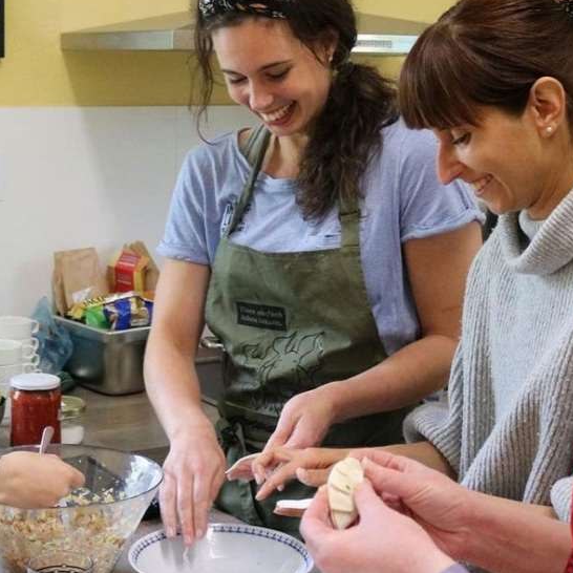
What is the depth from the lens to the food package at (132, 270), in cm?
299.4
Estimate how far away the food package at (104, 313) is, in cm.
279.9
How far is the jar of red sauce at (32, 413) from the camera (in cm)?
205.9
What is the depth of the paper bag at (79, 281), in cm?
293.8
